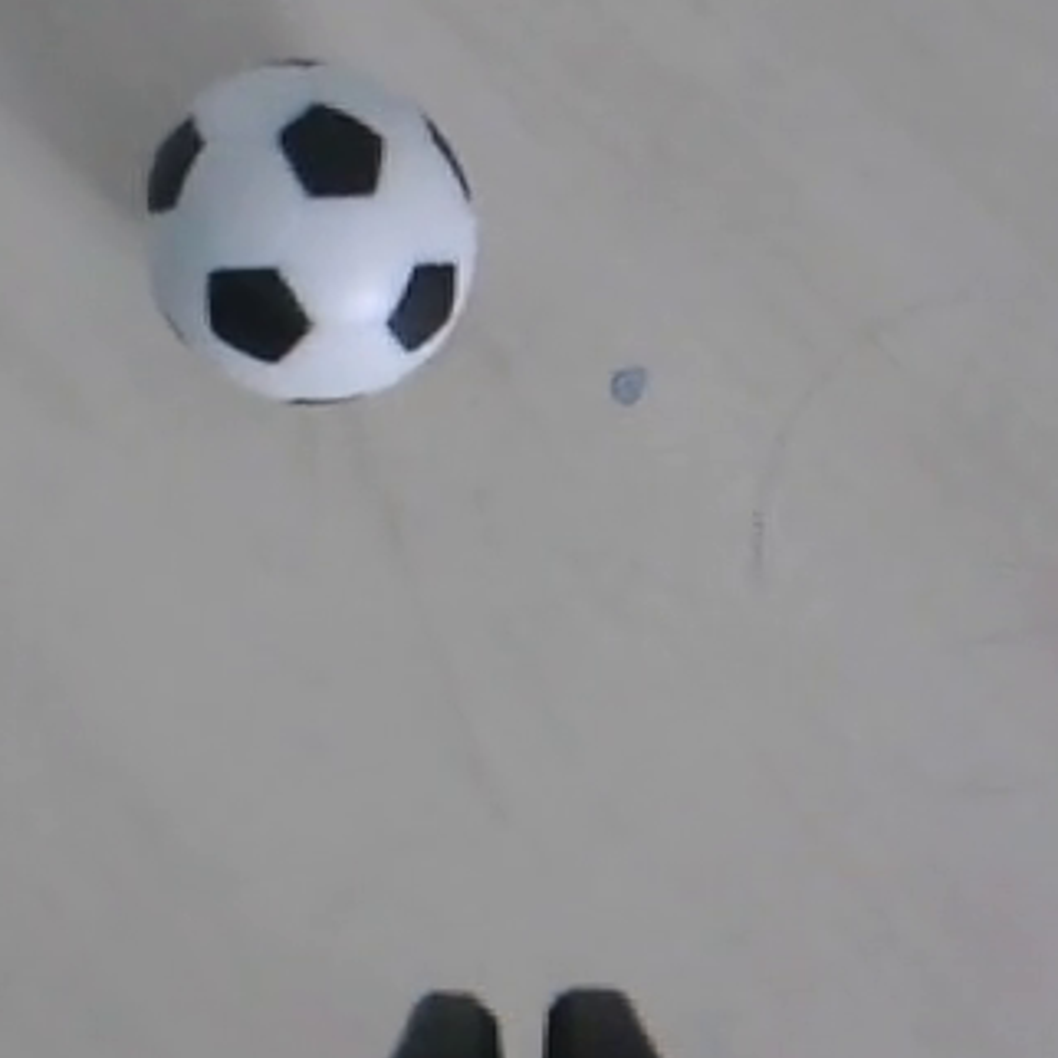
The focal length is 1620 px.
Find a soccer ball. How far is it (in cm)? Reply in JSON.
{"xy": [313, 261], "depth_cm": 15.9}
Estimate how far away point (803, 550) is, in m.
0.197
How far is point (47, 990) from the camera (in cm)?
19.1
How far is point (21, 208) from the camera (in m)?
0.191
